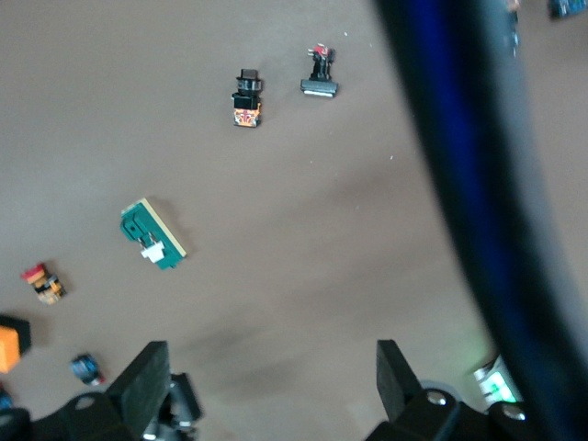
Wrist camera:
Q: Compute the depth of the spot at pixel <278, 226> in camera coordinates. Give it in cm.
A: 59.7
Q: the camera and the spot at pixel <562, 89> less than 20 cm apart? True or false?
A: false
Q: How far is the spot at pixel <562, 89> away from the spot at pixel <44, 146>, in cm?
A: 78.4
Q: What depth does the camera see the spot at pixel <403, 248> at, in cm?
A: 59.2
